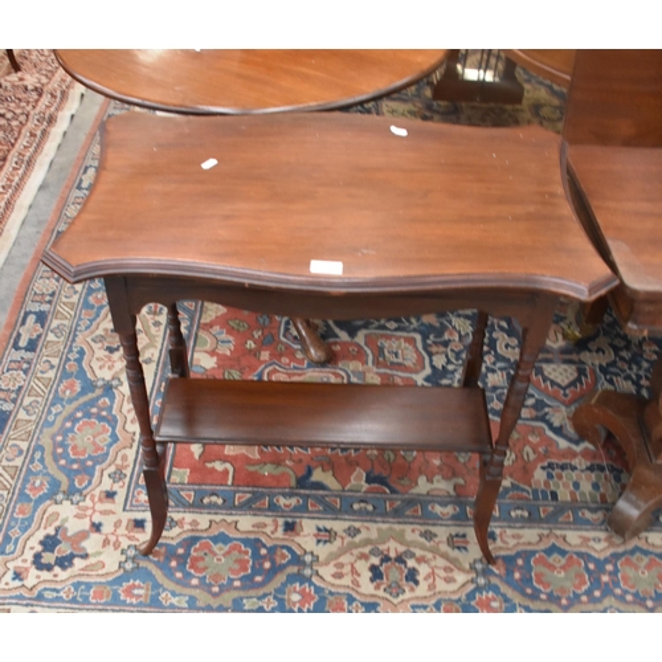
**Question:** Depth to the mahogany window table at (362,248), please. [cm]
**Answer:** approx. 140.5 centimetres

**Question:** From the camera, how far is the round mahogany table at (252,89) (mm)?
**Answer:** approx. 1805 millimetres

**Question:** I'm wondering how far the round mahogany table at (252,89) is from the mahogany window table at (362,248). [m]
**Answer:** approx. 0.530 metres

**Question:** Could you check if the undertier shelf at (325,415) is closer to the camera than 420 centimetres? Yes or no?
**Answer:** yes

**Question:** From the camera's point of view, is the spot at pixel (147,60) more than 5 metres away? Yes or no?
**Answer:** no

